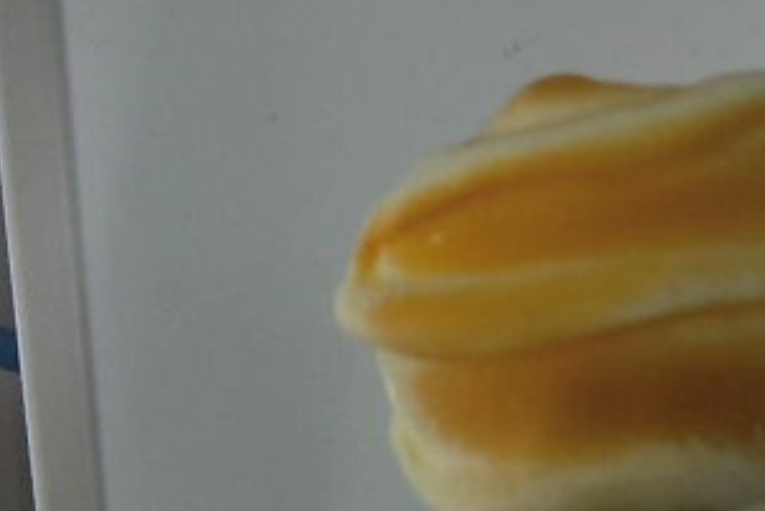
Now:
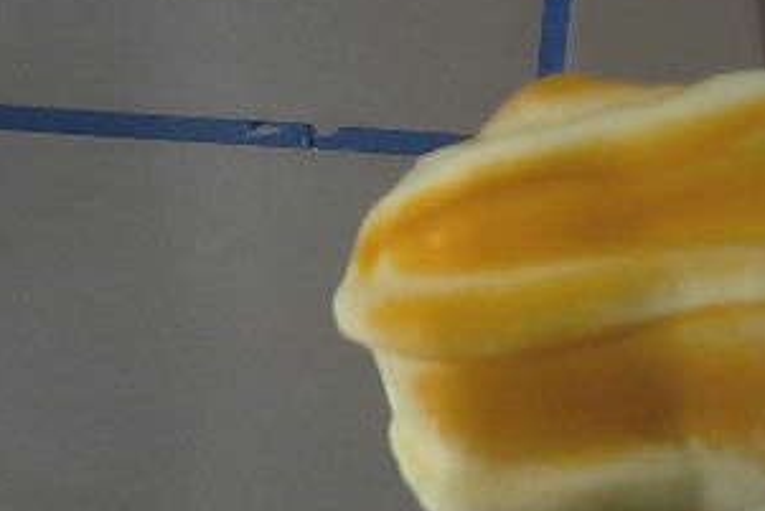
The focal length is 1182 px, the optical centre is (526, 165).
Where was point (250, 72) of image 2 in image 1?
out of view
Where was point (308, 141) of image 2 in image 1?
out of view
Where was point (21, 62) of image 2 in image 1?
out of view
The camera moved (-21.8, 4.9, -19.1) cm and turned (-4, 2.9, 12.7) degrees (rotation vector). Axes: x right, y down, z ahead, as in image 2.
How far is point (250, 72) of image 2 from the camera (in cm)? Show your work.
Match in image 1: out of view, so can't triangulate
Depth ~ 43.8 cm
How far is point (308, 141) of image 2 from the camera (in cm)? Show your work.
Match in image 1: out of view, so can't triangulate
Depth ~ 44.7 cm
